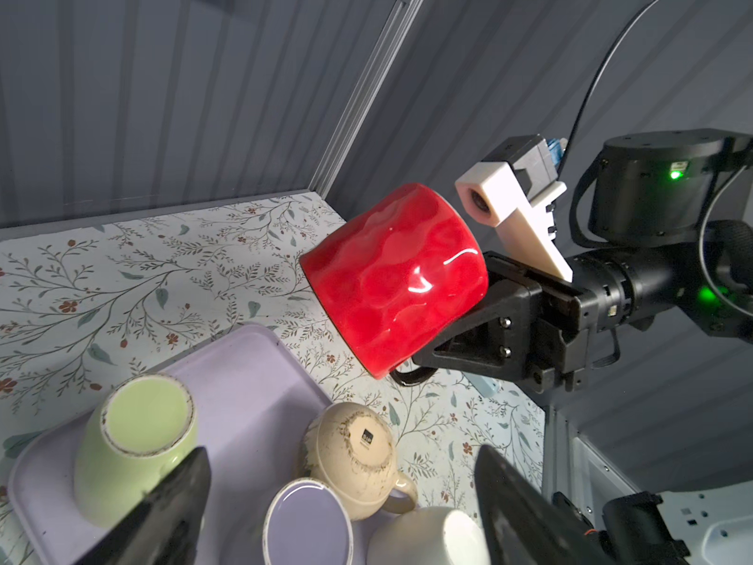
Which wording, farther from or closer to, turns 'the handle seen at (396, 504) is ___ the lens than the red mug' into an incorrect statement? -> closer to
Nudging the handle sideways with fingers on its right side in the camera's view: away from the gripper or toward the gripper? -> toward the gripper
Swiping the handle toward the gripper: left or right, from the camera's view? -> left
